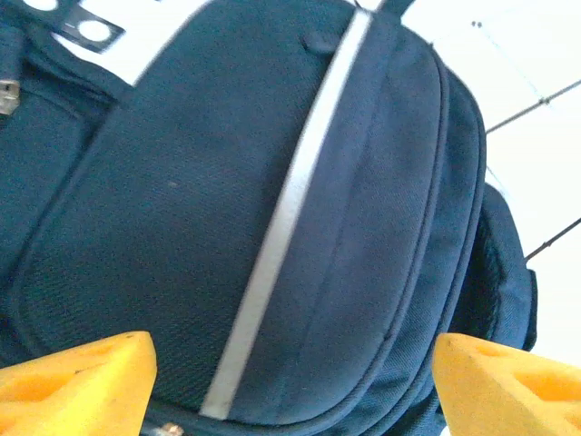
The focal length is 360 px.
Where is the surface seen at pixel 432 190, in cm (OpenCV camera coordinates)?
(6.5, -1.4, 16.3)

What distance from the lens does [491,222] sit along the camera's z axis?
0.695 feet

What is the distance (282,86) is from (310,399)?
0.150 meters

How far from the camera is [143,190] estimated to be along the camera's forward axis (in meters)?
0.165

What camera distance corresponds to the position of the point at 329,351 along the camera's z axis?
5.55 inches

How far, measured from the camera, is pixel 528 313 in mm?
198

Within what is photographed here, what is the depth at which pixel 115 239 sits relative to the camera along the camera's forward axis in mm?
155

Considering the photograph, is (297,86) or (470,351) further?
(297,86)

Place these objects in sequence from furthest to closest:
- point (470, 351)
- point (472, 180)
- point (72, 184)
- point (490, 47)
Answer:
1. point (490, 47)
2. point (472, 180)
3. point (72, 184)
4. point (470, 351)

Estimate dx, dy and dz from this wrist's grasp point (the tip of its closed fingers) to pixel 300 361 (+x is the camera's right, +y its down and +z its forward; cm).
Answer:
(0.3, 2.1, 4.6)

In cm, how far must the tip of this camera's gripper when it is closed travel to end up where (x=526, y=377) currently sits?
5.1

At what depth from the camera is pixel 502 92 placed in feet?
1.058

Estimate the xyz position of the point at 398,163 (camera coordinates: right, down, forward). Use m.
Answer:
(0.051, -0.026, 0.168)

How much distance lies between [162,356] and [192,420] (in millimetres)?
26

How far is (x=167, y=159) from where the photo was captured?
0.561ft

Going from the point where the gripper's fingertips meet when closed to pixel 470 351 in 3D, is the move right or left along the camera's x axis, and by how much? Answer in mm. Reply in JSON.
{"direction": "right", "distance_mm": 39}

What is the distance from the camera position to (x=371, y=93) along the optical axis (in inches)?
7.20

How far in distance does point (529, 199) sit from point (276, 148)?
23.0 centimetres

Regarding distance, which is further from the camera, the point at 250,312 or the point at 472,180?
the point at 472,180

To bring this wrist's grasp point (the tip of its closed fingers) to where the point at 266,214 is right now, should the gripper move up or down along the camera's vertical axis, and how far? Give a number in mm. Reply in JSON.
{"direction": "up", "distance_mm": 37}

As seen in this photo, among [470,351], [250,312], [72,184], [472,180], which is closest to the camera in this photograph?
[470,351]

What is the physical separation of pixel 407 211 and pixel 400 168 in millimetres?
22

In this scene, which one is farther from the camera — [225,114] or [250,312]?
[225,114]

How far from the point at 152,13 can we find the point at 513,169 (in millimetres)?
293

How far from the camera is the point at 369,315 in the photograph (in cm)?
14.5

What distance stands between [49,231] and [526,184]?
33.1 cm

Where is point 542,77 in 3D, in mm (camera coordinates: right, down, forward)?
(240, -135, 336)
